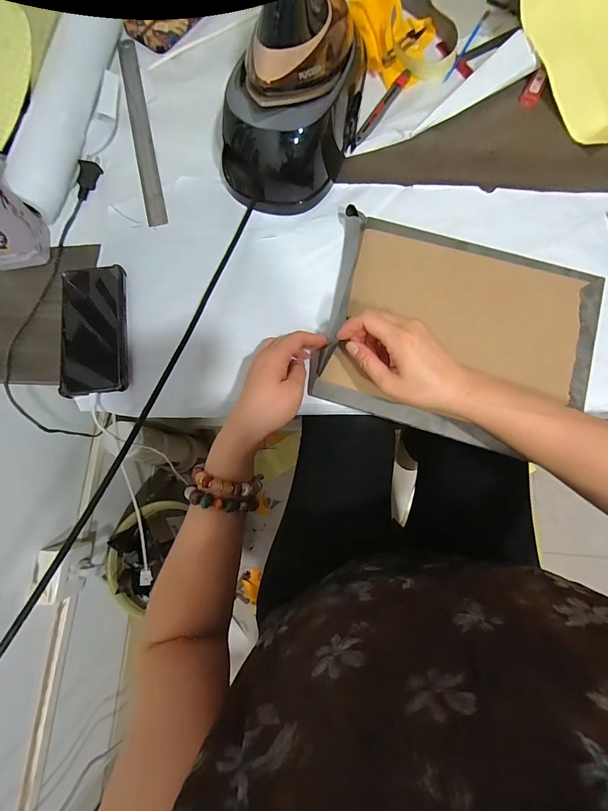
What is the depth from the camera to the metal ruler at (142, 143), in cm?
51.8
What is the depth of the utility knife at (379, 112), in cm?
51.4
